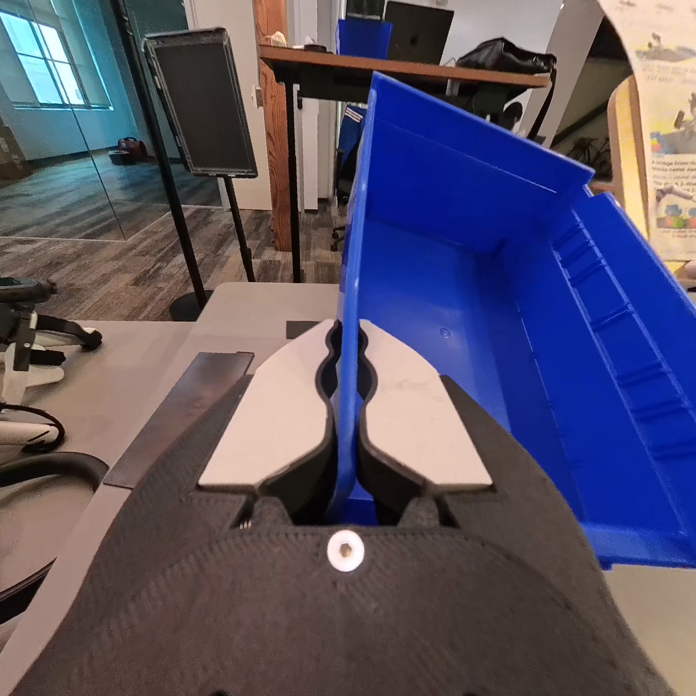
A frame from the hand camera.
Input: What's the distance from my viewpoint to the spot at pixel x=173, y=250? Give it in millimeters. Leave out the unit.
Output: 2559
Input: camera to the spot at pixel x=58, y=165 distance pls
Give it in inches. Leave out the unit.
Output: 183
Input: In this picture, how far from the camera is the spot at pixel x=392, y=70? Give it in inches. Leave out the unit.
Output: 46
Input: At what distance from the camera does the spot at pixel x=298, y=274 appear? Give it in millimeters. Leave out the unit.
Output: 2029
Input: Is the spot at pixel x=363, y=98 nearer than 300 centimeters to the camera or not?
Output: Yep.
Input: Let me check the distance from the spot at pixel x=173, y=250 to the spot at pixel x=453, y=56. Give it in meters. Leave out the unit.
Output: 3.79
